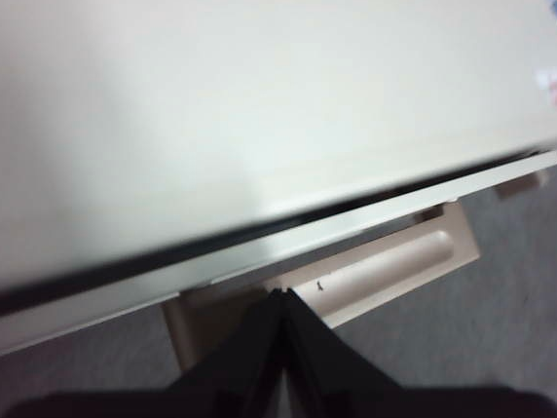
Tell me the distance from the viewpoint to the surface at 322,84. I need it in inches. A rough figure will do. Around 6 inches.
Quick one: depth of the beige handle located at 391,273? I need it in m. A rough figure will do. 0.15 meters.
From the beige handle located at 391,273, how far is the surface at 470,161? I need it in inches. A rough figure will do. Around 2 inches, point to point.
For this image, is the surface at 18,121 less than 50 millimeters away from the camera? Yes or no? No
